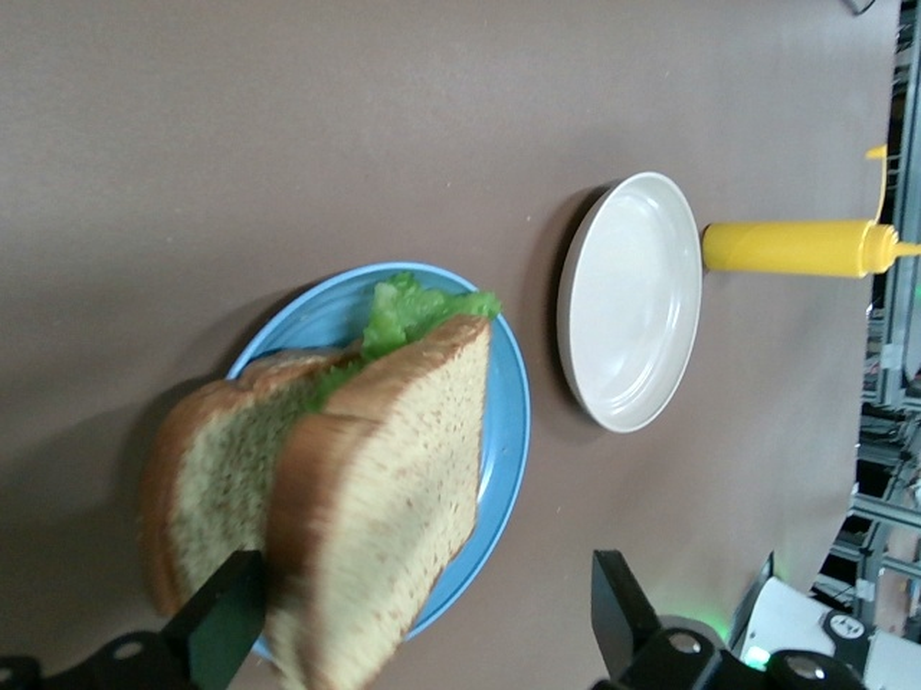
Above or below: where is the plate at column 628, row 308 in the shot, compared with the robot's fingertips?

above

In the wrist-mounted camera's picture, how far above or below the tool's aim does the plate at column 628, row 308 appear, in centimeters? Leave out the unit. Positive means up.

+7.1

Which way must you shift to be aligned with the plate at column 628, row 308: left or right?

right

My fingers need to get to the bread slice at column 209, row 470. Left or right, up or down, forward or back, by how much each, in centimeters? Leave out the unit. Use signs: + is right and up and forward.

-8.1, +1.6, +3.6

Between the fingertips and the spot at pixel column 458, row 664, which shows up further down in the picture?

the spot at pixel column 458, row 664

